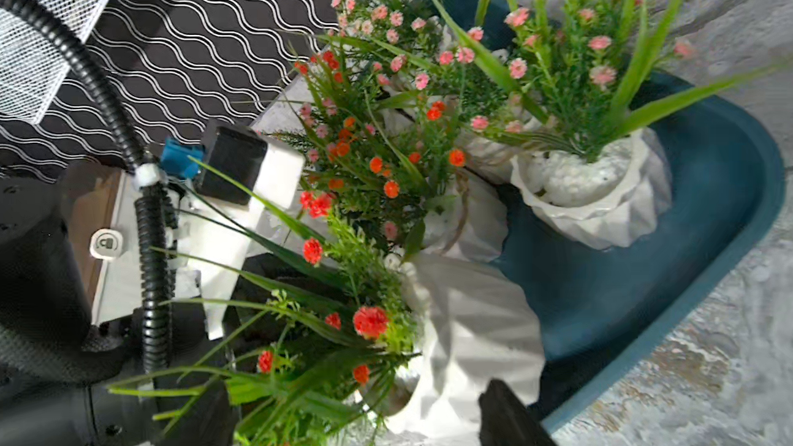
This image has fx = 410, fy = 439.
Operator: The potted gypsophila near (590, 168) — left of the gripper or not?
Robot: no
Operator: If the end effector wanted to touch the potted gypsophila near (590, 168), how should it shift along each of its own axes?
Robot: right by 0.155 m / down by 0.034 m / forward by 0.189 m
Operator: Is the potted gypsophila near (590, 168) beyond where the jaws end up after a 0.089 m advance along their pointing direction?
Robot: yes
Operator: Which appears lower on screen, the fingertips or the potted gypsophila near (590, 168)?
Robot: the fingertips
